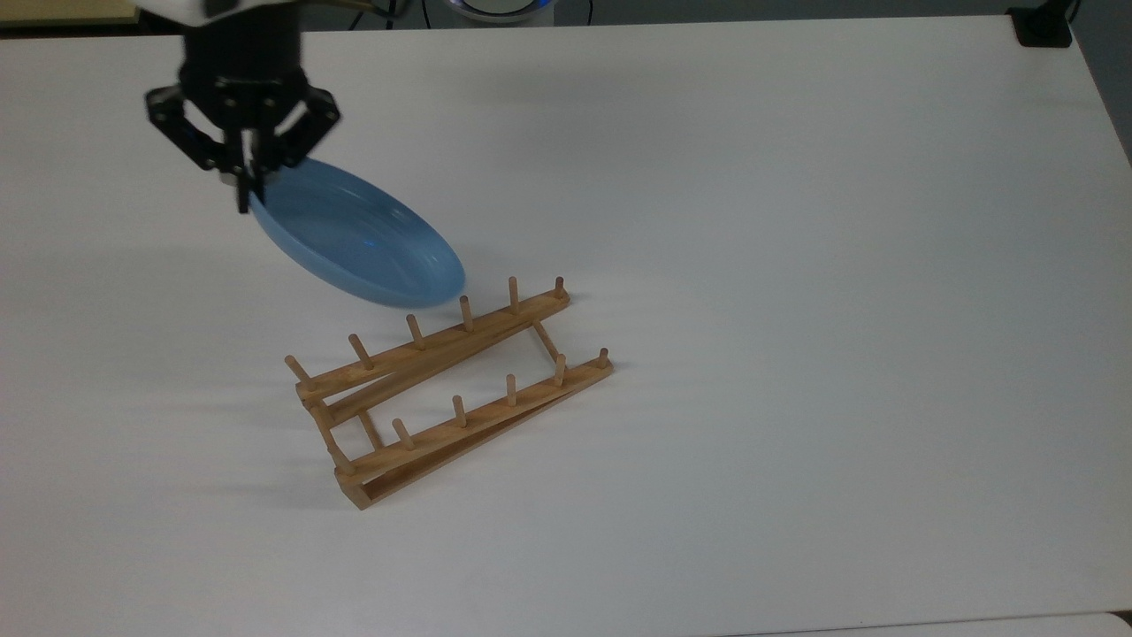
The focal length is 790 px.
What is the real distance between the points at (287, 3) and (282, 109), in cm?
8.1
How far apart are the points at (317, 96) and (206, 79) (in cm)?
7.6
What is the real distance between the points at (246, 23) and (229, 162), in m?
0.12
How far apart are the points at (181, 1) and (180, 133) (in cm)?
14.4
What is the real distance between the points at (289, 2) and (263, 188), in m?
0.15
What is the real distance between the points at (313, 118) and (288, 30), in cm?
7.9
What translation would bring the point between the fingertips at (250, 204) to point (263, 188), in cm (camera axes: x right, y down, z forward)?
1.8, -1.0, -1.9
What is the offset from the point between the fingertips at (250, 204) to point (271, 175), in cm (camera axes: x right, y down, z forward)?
2.3, -1.9, -1.9
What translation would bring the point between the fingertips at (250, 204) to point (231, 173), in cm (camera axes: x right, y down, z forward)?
0.1, -1.7, -3.9
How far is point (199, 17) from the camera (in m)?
0.43
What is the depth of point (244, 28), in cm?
48.2
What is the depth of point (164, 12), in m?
0.42
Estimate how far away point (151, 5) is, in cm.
42.1
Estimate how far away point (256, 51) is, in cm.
49.5
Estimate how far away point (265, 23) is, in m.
0.49
